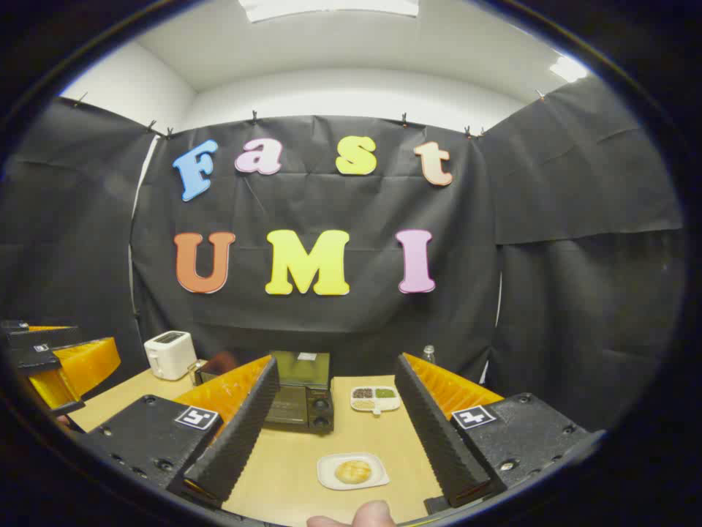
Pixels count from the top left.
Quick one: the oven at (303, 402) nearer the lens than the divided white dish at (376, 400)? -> yes
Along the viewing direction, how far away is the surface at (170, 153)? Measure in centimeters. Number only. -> 74.9
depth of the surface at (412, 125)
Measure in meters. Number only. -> 1.143
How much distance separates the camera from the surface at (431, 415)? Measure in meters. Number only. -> 0.079
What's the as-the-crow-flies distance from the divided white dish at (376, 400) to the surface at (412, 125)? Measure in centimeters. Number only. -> 154.1
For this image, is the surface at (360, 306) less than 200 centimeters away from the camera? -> yes
